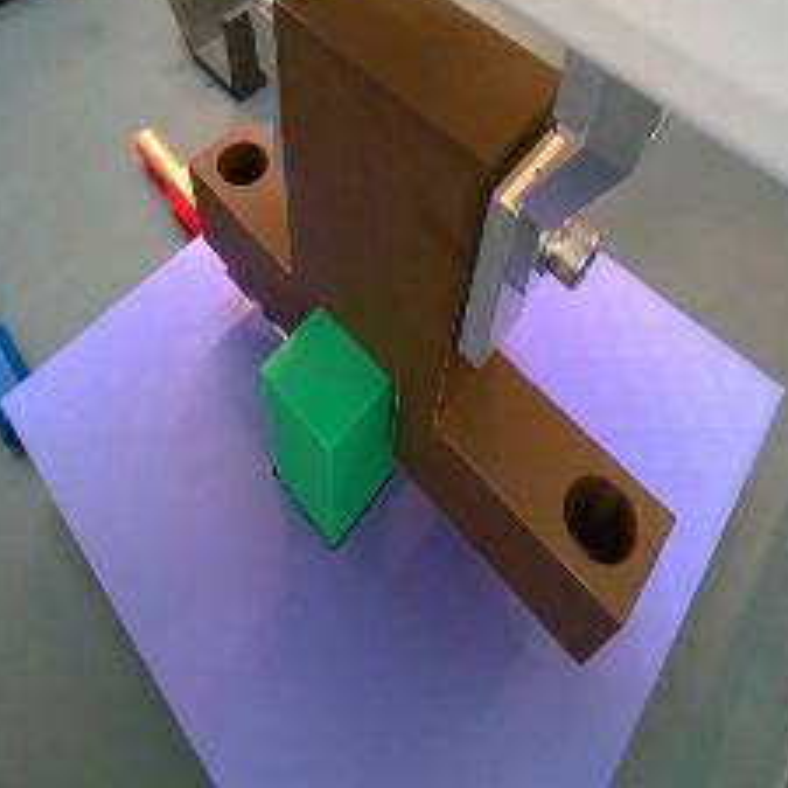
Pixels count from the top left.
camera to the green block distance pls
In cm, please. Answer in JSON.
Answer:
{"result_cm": 15.7}
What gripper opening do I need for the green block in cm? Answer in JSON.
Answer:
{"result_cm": 5.5}
